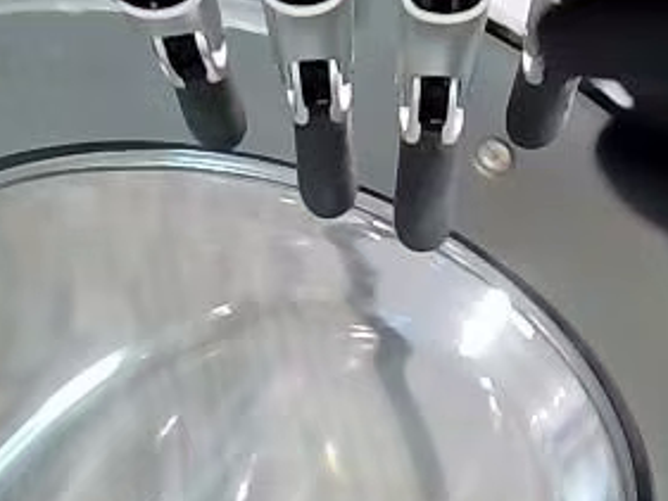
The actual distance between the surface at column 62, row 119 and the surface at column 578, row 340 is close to one hundred sixty-eight millimetres.
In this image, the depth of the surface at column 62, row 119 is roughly two hundred twenty-two millimetres.
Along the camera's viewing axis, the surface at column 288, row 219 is two hundred eight millimetres out.
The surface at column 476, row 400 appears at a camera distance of two hundred thirty-eight millimetres.
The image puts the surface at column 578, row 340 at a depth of two hundred twenty-eight millimetres.
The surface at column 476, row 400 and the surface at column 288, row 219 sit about eighty-eight millimetres from each other.
